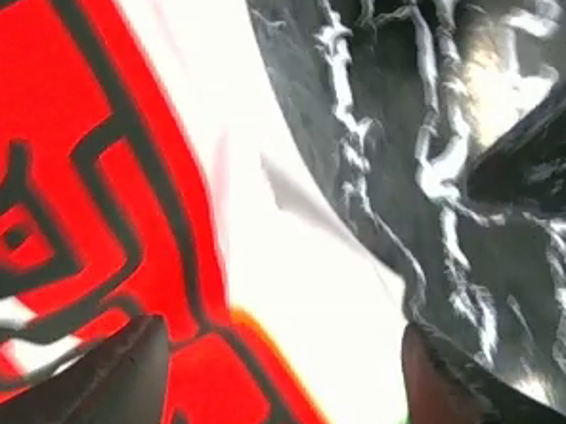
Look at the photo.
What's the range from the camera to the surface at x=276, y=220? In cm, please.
26.9 cm
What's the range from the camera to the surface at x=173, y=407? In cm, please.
27.3 cm
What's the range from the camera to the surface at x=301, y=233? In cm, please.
27.6 cm
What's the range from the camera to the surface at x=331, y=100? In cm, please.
27.9 cm
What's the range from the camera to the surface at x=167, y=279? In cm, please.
25.8 cm
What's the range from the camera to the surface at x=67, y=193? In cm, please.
24.2 cm
